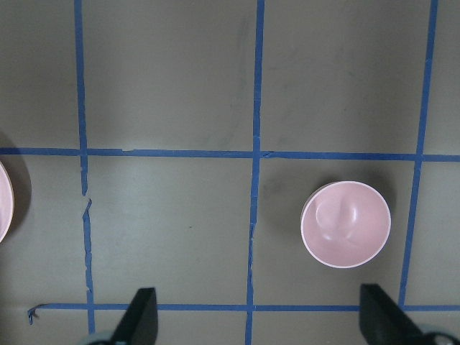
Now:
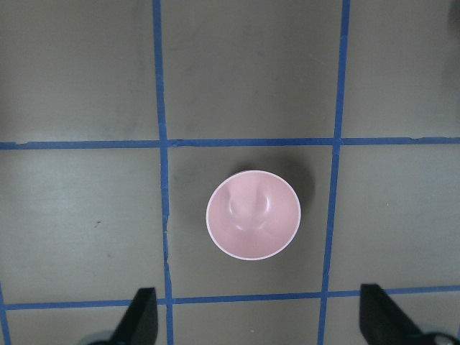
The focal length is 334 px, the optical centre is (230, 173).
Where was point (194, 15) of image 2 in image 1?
[293, 38]
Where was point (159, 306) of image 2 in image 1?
[240, 312]
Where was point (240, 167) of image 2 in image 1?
[328, 179]
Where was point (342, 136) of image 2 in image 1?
[424, 152]
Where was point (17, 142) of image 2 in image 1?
[123, 149]
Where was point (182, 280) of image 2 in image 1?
[264, 287]
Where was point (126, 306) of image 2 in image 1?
[208, 311]
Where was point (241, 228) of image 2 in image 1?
[325, 237]
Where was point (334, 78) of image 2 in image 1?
[419, 98]
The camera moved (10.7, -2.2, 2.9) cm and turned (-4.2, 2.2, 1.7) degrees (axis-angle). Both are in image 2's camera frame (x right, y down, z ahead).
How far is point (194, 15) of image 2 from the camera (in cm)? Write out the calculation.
In image 1: (293, 38)
Lens distortion: small
Without the rotation = (293, 38) rotated by (4.2, -2.2, -1.7) degrees = (277, 8)
Disparity in x = 277 - 194 = 83 px
Pixels from centre = 277 - 230 = 47 px
Depth = (focal length * move right - pixels from centre * move ahead) / disparity = (334 * 10.7 - 47 * 2.9) / 83 = (3573.8 - 136.3) / 83 = 3437.5 / 83 = 41.4 cm
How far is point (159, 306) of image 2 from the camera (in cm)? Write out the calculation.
In image 1: (240, 312)
Lens distortion: small
Without the rotation = (240, 312) rotated by (4.2, -2.2, -1.7) degrees = (231, 284)
Disparity in x = 231 - 159 = 72 px
Pixels from centre = 231 - 230 = 1 px
Depth = (focal length * move right - pixels from centre * move ahead) / disparity = (334 * 10.7 - 1 * 2.9) / 72 = (3573.8 - 2.9) / 72 = 3570.9 / 72 = 49.6 cm
